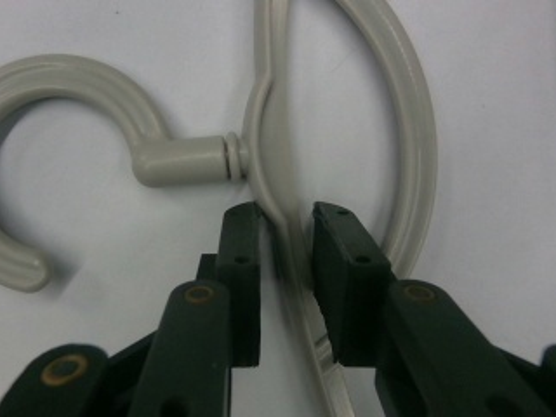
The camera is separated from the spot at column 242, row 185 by nine centimetres.
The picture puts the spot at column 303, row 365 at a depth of nine centimetres.
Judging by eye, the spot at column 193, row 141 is nine centimetres from the camera.
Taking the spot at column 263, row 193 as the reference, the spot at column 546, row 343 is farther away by three centimetres.
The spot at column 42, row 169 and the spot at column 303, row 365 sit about nine centimetres from each other.
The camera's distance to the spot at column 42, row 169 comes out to ten centimetres.
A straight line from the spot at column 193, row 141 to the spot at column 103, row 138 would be three centimetres long.
